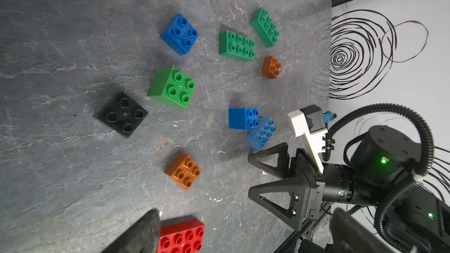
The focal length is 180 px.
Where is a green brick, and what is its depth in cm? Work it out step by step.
Pixel: (172, 90)
Endpoints: (155, 80), (191, 96)
Span in the image = √((191 − 155)² + (96 − 80)²) = 39 px
Real span ≈ 4.4 cm
Depth = focal length × real span / span in the image = 180 × 4.4 / 39 = 20.3 cm
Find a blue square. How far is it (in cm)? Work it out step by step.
Pixel: (243, 118)
Endpoints: (229, 119), (258, 119)
Span in the image = 258 − 229 = 29 px
Real span ≈ 4.8 cm
Depth = focal length × real span / span in the image = 180 × 4.8 / 29 = 29.8 cm
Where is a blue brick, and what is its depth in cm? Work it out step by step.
Pixel: (180, 35)
Endpoints: (170, 46), (190, 25)
Span in the image = √((190 − 170)² + (46 − 25)²) = 29 px
Real span ≈ 3.6 cm
Depth = focal length × real span / span in the image = 180 × 3.6 / 29 = 22.3 cm
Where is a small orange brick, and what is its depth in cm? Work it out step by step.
Pixel: (184, 171)
Endpoints: (173, 161), (194, 180)
Span in the image = √((194 − 173)² + (180 − 161)²) = 28 px
Real span ≈ 3.6 cm
Depth = focal length × real span / span in the image = 180 × 3.6 / 28 = 23.1 cm
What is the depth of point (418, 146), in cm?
23.4
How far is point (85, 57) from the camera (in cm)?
16.6
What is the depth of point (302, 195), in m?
0.225
